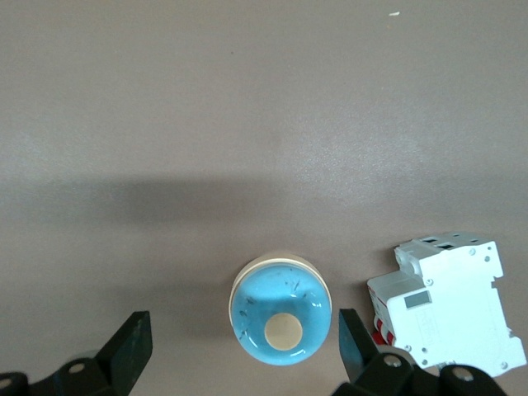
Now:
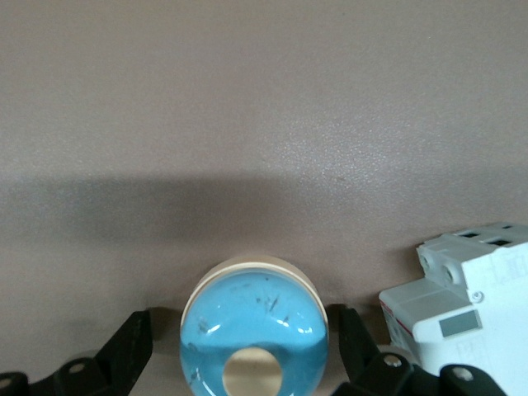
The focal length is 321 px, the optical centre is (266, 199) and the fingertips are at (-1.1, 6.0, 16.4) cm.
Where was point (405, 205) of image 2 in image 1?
[386, 219]
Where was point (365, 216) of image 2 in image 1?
[357, 226]
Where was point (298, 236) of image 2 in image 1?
[310, 239]
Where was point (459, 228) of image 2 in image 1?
[424, 235]
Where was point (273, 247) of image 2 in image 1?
[292, 247]
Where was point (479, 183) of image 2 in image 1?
[439, 203]
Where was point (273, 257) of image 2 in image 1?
[294, 255]
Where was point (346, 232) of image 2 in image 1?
[344, 237]
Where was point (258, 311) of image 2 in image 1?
[286, 290]
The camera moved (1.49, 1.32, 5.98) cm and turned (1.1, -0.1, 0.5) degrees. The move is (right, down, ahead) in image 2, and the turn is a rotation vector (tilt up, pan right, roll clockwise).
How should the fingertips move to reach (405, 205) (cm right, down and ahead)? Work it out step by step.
Same point in image 1: (386, 219)
Lens distortion: small
Corrected for the turn = (386, 219) rotated by (-1.1, 0.1, -0.5) degrees = (387, 224)
Shift in y = 224 - 205 = 19 px
Pixels from centre = 224 - 199 = 25 px
Depth = (focal length · move down - pixels from centre · move ahead) / shift = (321 · 1.32 - 25 · 5.98) / 19 = (423.72 - 149.5) / 19 = 274.22 / 19 = 14.4 cm
Right of the camera = (x - centre x) · depth / focal length = (405 - 266) · 14.4 / 321 = 6.2 cm
Down from the camera = (y - centre y) · depth / focal length = (205 - 199) · 14.4 / 321 = 0.3 cm
From the fingertips = (right, down, depth) - fingertips = (6.2, 0.3, 14.4) - (-1.1, 6.0, 16.4) = (7.3, -5.7, -2.0) cm
Would closing now pinch that exact spot? no
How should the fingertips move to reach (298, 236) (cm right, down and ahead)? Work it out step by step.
Same point in image 1: (310, 239)
Lens distortion: small, but the parallax is too slight for a reliable depth
Depth ≈ 14.5 cm
Right of the camera = (x - centre x) · depth / focal length = (298 - 266) · 14.5 / 321 = 1.4 cm
Down from the camera = (y - centre y) · depth / focal length = (236 - 199) · 14.5 / 321 = 1.7 cm
From the fingertips = (right, down, depth) - fingertips = (1.4, 1.7, 14.5) - (-1.1, 6.0, 16.4) = (2.5, -4.3, -1.9) cm
Would closing now pinch that exact spot? no
